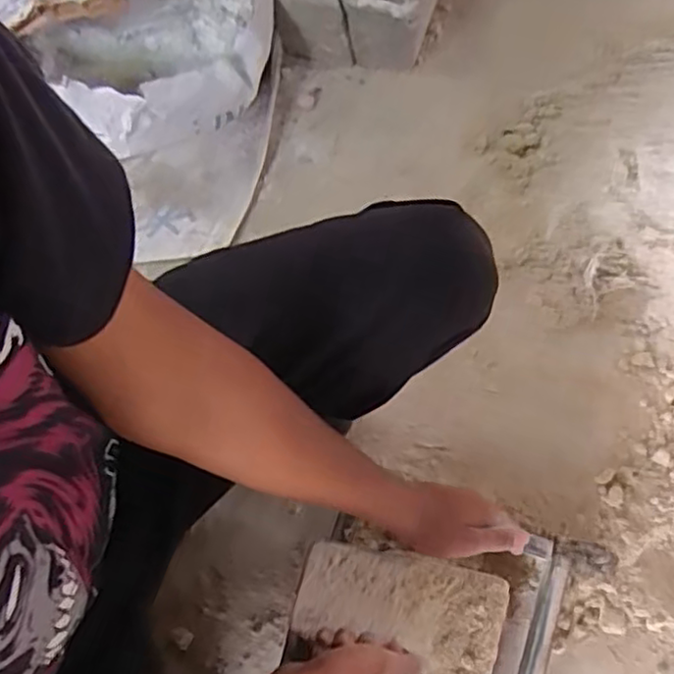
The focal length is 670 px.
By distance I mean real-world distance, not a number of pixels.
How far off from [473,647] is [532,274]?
48.2cm

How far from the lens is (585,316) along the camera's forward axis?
2.823 feet

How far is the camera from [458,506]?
55.8 cm

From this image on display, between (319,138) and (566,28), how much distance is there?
1.345 ft

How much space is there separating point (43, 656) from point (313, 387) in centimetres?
25.0

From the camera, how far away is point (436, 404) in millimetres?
819

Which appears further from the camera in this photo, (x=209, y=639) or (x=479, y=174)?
(x=479, y=174)

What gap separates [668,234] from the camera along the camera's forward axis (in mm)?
793

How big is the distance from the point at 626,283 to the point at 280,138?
50.2cm

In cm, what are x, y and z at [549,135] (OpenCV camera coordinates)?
(29.3, -27.0, 91.5)

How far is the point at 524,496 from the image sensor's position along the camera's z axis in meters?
0.78

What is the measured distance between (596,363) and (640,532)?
215 mm

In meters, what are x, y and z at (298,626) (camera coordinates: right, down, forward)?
(-0.030, 0.240, 0.539)

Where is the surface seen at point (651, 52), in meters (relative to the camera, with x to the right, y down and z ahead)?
(0.451, -0.400, 0.951)

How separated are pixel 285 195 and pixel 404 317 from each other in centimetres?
49.3

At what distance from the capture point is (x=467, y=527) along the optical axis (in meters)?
0.55

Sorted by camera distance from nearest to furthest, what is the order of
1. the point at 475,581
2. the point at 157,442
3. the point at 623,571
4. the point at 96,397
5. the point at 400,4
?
1. the point at 96,397
2. the point at 157,442
3. the point at 475,581
4. the point at 623,571
5. the point at 400,4

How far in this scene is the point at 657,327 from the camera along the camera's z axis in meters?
0.84

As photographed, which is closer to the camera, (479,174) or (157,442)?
(157,442)

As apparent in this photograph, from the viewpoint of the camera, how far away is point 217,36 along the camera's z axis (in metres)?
0.90

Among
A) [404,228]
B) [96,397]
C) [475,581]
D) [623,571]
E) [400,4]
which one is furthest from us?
[400,4]

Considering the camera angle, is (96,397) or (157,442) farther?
(157,442)

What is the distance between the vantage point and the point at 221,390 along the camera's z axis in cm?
40.1
